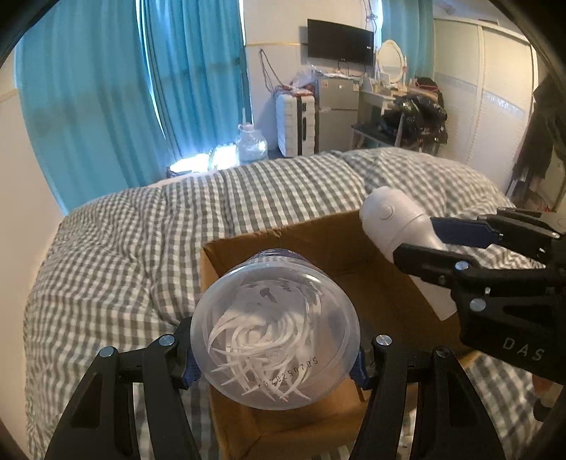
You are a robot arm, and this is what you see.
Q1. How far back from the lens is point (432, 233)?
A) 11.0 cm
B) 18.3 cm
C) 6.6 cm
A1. A

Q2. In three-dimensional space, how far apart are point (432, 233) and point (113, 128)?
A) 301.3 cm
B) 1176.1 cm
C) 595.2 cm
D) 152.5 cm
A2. D

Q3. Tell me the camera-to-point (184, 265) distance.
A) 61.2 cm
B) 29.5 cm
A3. B

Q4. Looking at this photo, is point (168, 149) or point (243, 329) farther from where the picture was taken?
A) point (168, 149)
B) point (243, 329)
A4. A

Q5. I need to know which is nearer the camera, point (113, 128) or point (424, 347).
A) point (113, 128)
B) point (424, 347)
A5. B

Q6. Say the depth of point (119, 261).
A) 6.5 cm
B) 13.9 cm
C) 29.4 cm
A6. C

